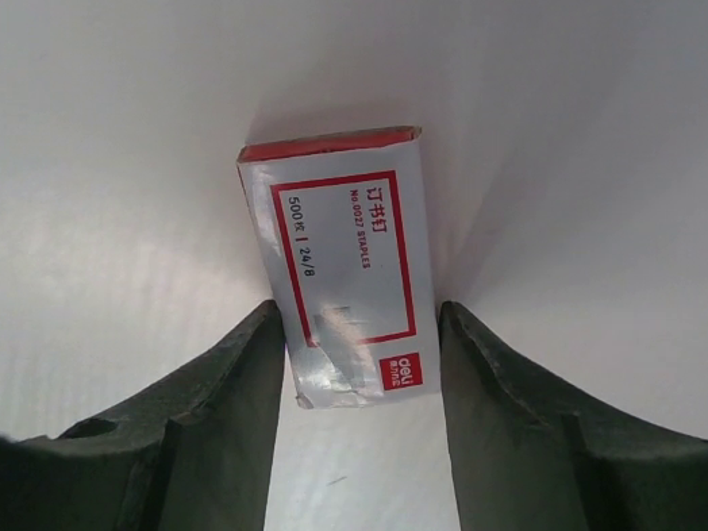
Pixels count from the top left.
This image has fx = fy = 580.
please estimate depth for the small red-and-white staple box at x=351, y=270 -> About 13.1 cm.
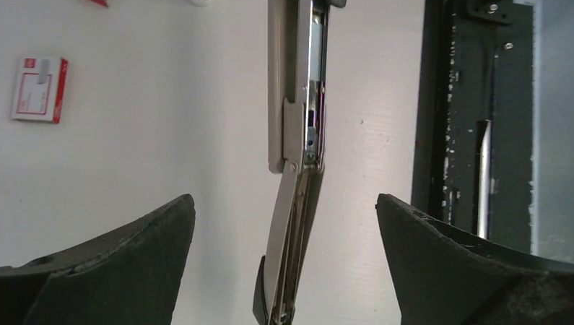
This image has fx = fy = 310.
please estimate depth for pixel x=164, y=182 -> About 32.9 cm.
